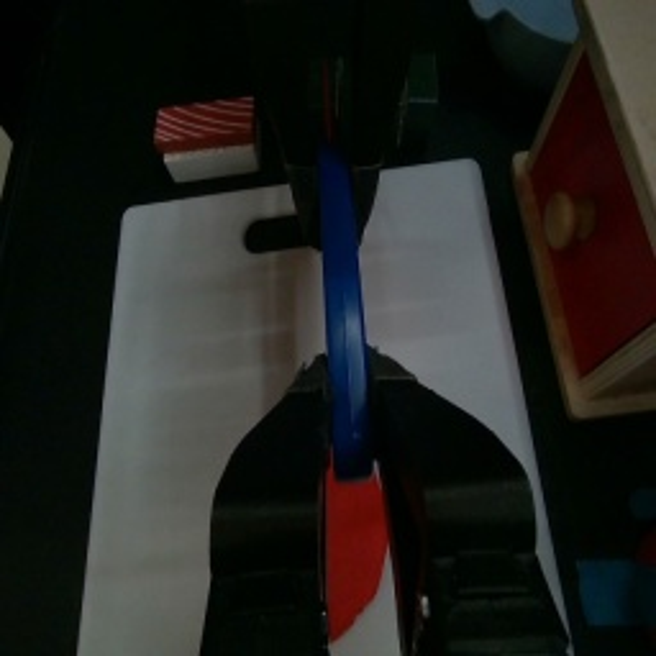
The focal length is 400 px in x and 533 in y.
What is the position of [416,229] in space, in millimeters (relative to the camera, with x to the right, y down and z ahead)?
(61, -51, 284)

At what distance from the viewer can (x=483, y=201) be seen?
289mm

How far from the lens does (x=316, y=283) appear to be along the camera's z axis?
10.83 inches

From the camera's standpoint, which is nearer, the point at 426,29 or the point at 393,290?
the point at 393,290

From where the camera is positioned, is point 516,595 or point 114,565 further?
point 114,565

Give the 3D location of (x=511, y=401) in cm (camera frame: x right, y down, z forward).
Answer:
(10.9, 3.4, 24.2)

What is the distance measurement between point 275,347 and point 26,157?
0.251m

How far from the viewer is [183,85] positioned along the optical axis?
344 millimetres

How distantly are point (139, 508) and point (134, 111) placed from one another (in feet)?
0.807

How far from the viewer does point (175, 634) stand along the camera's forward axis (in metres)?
0.213

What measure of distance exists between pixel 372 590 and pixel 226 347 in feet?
0.459

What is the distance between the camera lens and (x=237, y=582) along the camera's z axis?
7.1cm

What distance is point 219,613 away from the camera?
6.8 centimetres

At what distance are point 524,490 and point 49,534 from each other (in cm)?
26.4

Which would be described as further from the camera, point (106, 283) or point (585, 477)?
point (106, 283)

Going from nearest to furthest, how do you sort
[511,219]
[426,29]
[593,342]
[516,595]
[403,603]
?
[516,595] → [403,603] → [593,342] → [511,219] → [426,29]

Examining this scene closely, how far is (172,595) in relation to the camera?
218 mm

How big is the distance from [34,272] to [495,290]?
0.326 m

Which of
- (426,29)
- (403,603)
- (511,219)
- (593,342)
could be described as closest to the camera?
(403,603)

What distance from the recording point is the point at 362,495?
0.735 feet

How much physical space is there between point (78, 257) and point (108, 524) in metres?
0.149

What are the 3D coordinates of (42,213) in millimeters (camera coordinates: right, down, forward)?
(-222, -65, 308)

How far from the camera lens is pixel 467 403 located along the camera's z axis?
9.55 inches
